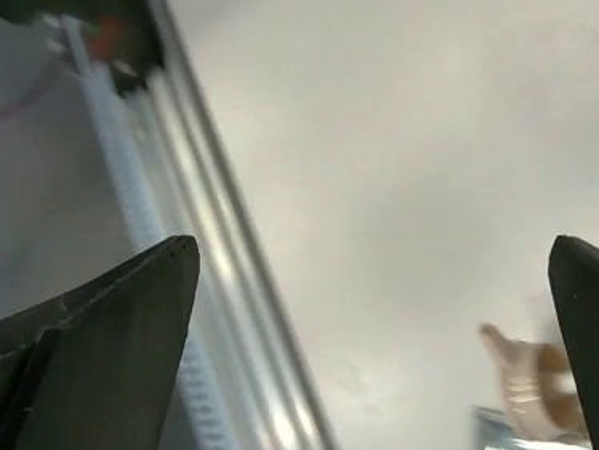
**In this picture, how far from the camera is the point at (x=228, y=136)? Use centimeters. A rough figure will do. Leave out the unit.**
47

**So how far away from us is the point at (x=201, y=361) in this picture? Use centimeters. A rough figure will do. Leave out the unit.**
52

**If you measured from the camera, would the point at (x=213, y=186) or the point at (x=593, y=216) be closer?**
point at (x=593, y=216)

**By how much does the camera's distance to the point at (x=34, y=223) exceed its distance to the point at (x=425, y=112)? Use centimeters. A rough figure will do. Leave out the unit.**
33

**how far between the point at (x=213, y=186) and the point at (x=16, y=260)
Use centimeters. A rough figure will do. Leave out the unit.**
34

